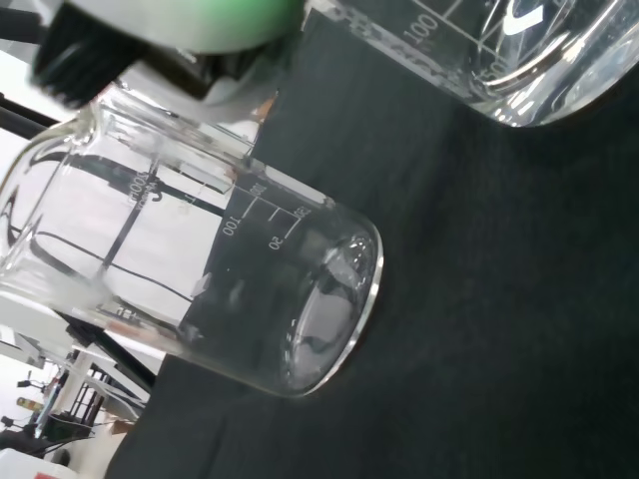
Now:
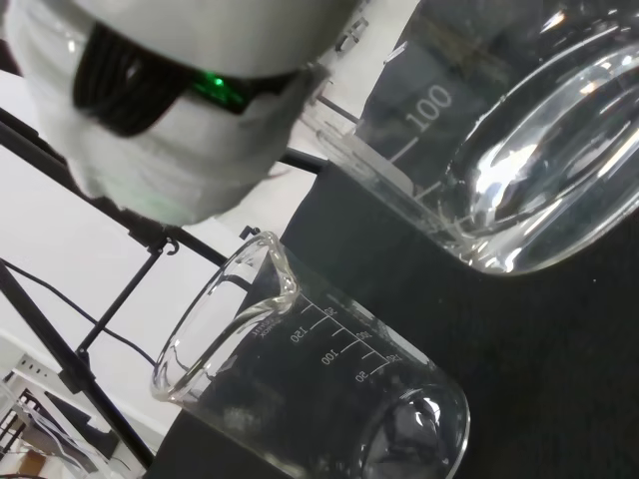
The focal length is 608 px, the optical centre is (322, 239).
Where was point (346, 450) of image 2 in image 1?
[231, 315]
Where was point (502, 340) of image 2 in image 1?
[420, 163]
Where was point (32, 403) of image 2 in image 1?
[98, 375]
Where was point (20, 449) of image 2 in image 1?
[107, 420]
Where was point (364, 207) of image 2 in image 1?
[318, 87]
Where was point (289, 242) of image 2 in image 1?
[260, 152]
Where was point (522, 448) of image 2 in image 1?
[430, 271]
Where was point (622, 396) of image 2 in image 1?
[531, 172]
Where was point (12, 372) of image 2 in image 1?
[75, 350]
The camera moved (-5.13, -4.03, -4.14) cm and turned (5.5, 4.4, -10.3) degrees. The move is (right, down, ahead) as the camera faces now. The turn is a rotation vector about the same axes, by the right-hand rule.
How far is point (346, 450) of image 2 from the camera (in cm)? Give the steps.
Match in image 1: (231, 315)
Lens distortion: small
Without the rotation = (231, 315) rotated by (-5.5, -4.4, 10.3) degrees = (163, 354)
Shift in x = 163 − 346 = -183 px
Pixels from centre = 163 − 322 = -159 px
Depth = (focal length × move right − pixels from centre × move ahead) ÷ shift = (608 × (-5.13) − (-159) × (-4.14)) ÷ (-183) = (-3119.04 − 658.26) ÷ (-183) = -3777.3 ÷ (-183) = 20.6 cm
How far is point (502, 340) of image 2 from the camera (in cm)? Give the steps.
Match in image 1: (420, 163)
Lens distortion: small
Without the rotation = (420, 163) rotated by (-5.5, -4.4, 10.3) degrees = (379, 236)
Shift in x = 379 − 502 = -123 px
Pixels from centre = 379 − 322 = 57 px
Depth = (focal length × move right − pixels from centre × move ahead) ÷ shift = (608 × (-5.13) − 57 × (-4.14)) ÷ (-123) = (-3119.04 − (-235.98)) ÷ (-123) = -2883.06 ÷ (-123) = 23.4 cm
